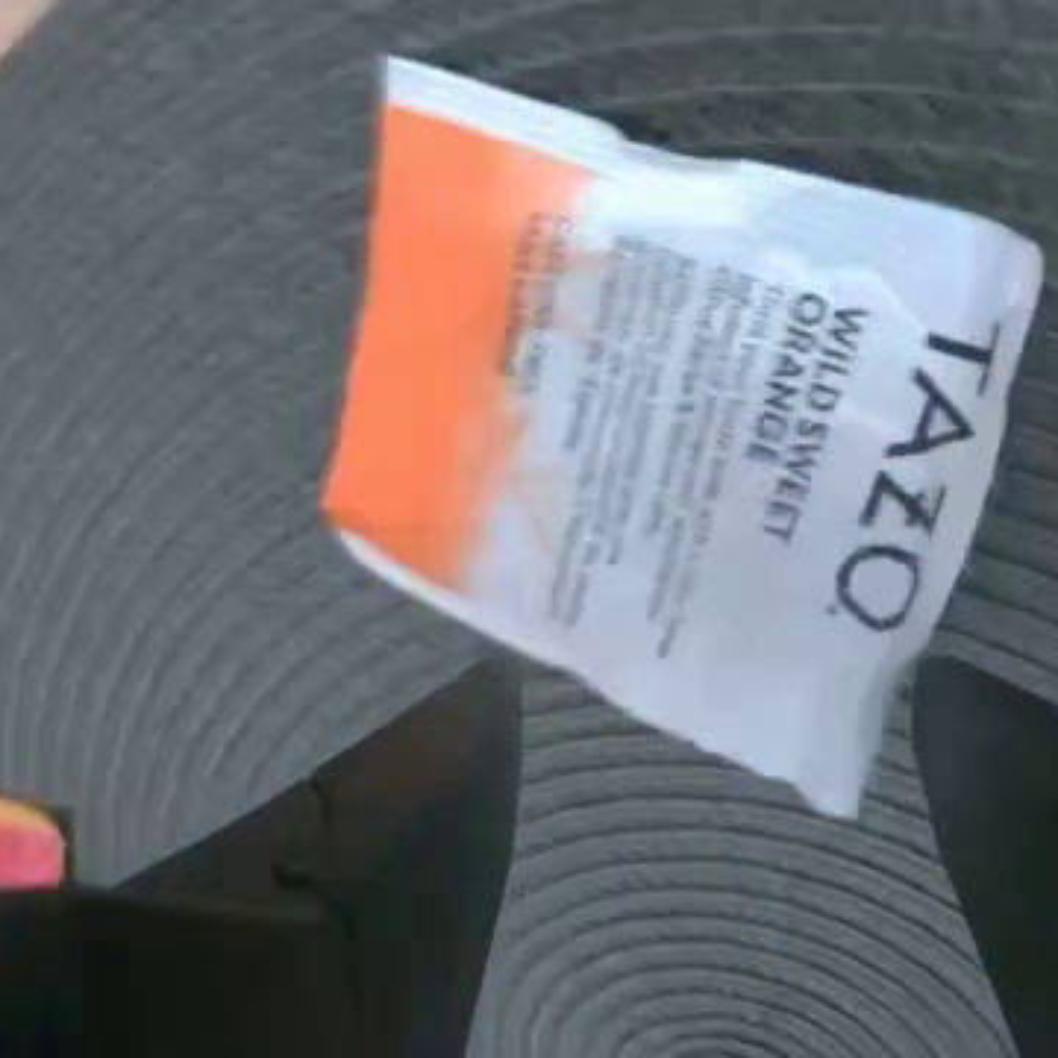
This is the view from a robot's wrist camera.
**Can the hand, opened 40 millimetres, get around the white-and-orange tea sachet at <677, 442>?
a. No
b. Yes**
a.

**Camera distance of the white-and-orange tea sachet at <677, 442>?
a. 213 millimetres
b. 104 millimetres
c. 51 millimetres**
b.

